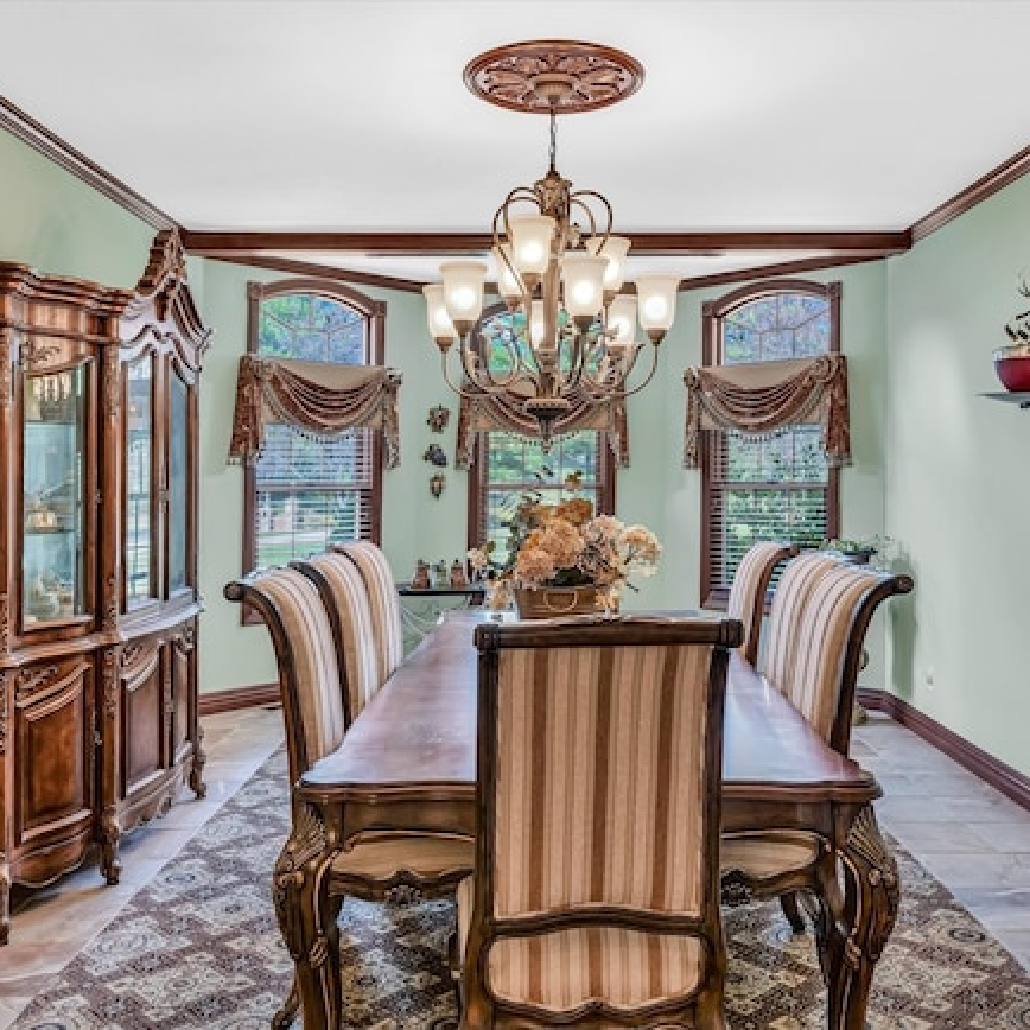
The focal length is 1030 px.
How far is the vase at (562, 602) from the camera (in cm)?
314.1
